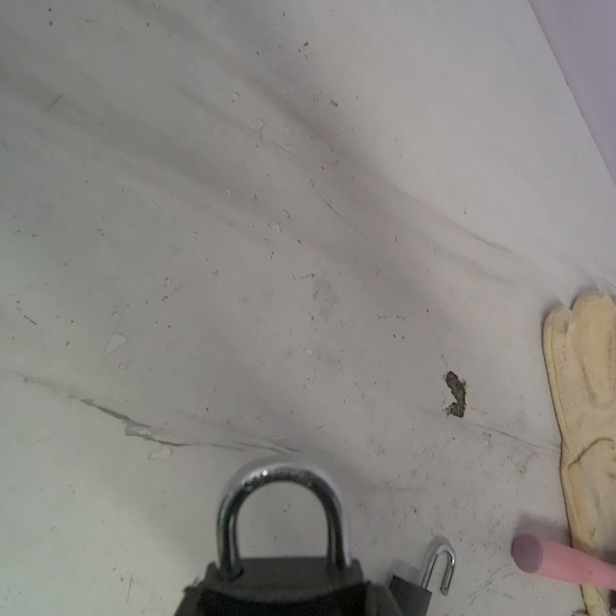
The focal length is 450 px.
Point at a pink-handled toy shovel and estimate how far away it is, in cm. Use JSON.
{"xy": [542, 556], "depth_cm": 31.6}
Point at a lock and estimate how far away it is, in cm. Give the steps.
Position in the image: (280, 606)
Endpoints: (202, 593), (366, 593)
Apparent size = 366 - 202 = 164 px
Actual size ~ 3.1 cm
Depth = focal length * actual size / apparent size = 450 * 3.1 / 164 = 8.5 cm
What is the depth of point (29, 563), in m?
0.20
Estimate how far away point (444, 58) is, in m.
0.33
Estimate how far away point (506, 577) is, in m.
0.34
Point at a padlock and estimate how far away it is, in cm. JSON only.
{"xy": [409, 592], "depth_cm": 27.9}
